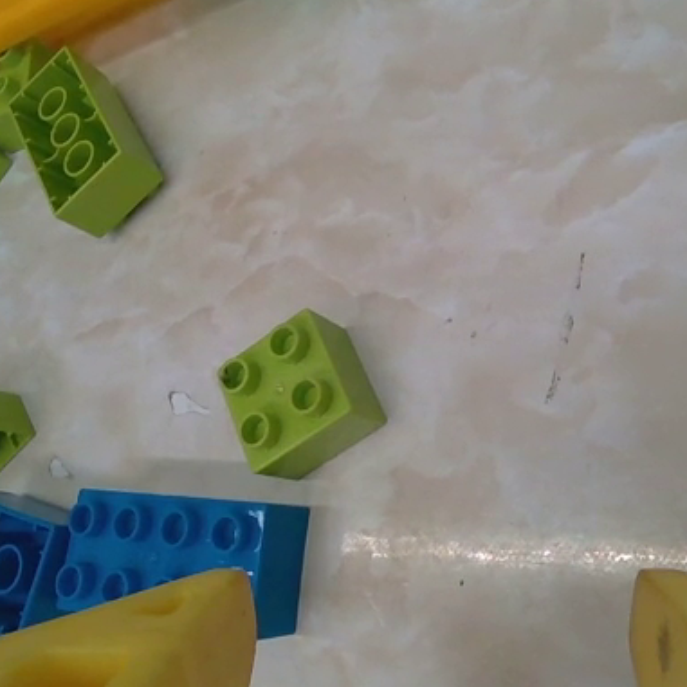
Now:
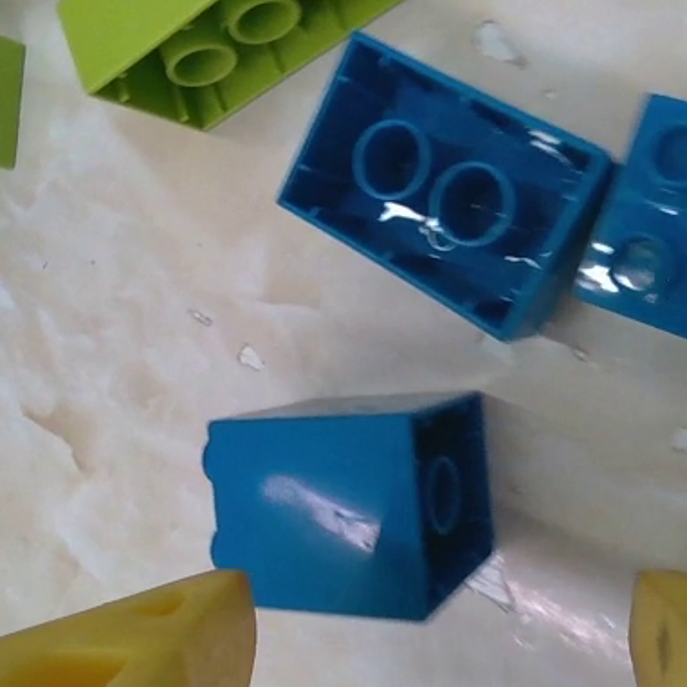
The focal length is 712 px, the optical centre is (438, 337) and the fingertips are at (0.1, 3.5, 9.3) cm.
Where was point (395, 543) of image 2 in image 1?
out of view
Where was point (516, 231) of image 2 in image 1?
[28, 577]
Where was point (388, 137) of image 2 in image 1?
out of view
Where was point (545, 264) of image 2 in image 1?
[32, 593]
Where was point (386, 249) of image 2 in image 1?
out of view
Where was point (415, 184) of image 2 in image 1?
out of view
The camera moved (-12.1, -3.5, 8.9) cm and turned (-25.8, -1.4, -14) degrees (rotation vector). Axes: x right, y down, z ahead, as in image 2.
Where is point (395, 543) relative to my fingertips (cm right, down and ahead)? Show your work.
Match in image 1: out of view, so can't triangulate
Depth ≈ 10.7 cm
Right of the camera = (x - centre x) * depth / focal length = (395 - 438) * 10.7 / 712 = -0.6 cm
Down from the camera = (y - centre y) * depth / focal length = (543 - 337) * 10.7 / 712 = 3.1 cm
From the fingertips = (right, down, depth) - fingertips = (-0.6, 3.1, 10.7) - (0.1, 3.5, 9.3) = (-0.7, -0.4, 1.4) cm
Between the fingers? maybe
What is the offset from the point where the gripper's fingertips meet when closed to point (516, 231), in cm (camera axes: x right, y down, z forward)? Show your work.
Match in image 1: (28, 577)
Lens distortion: small
Corrected for the turn = (28, 577) rotated by (25.8, 1.4, 14) degrees = (52, 149)
Shift in x = 52 - 516 = -464 px
Pixels from centre = 52 - 438 = -386 px
Depth = (focal length * move right - pixels from centre * move ahead) / shift = (712 * (-12.1) - (-386) * 8.9) / (-464) = (-8615.2 - (-3435.4)) / (-464) = -5179.8 / (-464) = 11.2 cm
Right of the camera = (x - centre x) * depth / focal length = (516 - 438) * 11.2 / 712 = 1.2 cm
Down from the camera = (y - centre y) * depth / focal length = (231 - 337) * 11.2 / 712 = -1.7 cm
From the fingertips = (right, down, depth) - fingertips = (1.2, -1.7, 11.2) - (0.1, 3.5, 9.3) = (1.1, -5.2, 1.9) cm
Between the fingers? no
